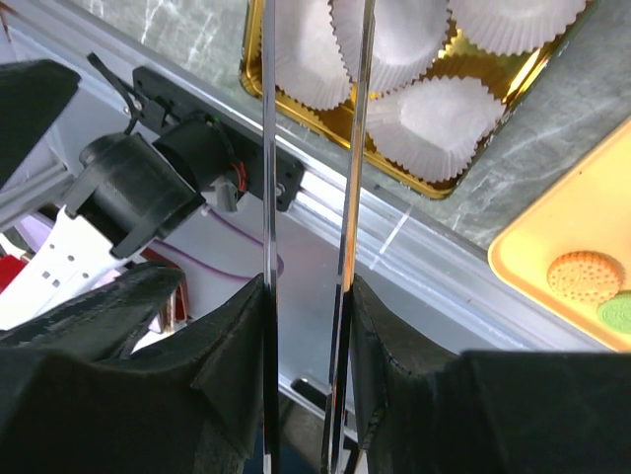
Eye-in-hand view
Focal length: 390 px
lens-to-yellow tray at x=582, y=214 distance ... 27.4 centimetres
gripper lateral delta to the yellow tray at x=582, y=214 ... Right: 18.9 centimetres
